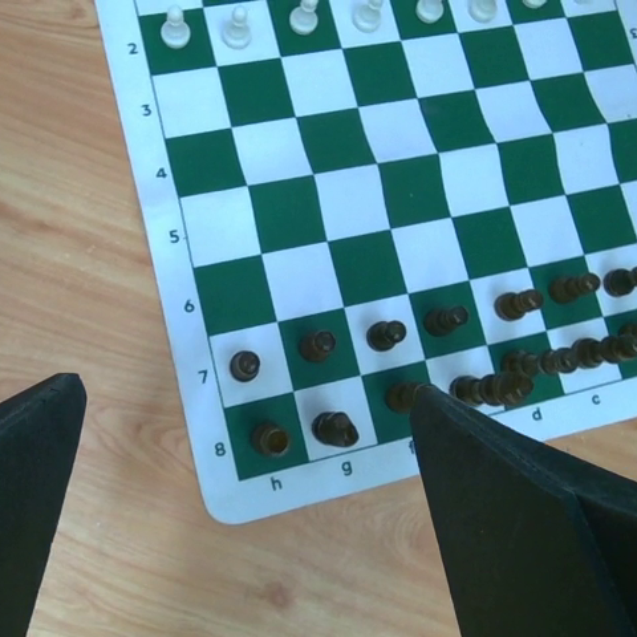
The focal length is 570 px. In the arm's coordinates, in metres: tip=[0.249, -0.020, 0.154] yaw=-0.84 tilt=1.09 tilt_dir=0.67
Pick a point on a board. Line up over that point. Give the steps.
Board: at (404, 169)
Where the gripper would land: (210, 419)
Offset right in the image ≈ 0.102 m
Offset up in the image ≈ 0.141 m
Image right, in the arm's axes = (cos(yaw), sin(yaw)) = (cos(-0.84), sin(-0.84)) = (0.667, -0.745)
Image up, in the arm's axes = (-sin(yaw), cos(yaw)) = (0.745, 0.667)
Move = offset right × image right + offset up × image up = 0.102 × (0.667, -0.745) + 0.141 × (0.745, 0.667) = (0.173, 0.018) m
Target = tip + move = (0.249, -0.020) + (0.173, 0.018) = (0.422, -0.002) m
Distance to move = √(0.173² + 0.018²) = 0.174 m
Lined up before moving (within 0.02 m)? 0.174 ≥ 0.02, so no
